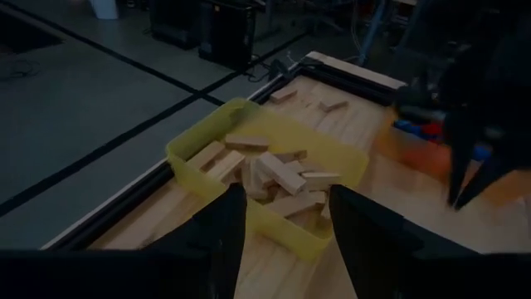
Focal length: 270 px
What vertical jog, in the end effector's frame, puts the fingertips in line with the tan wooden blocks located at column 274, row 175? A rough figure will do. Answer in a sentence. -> In the gripper's frame, the vertical correction needed to align with the tan wooden blocks located at column 274, row 175 is 4 inches down.
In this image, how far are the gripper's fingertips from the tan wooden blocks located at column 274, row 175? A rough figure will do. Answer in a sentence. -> The gap between the jaw tips and the tan wooden blocks located at column 274, row 175 is about 11 inches.
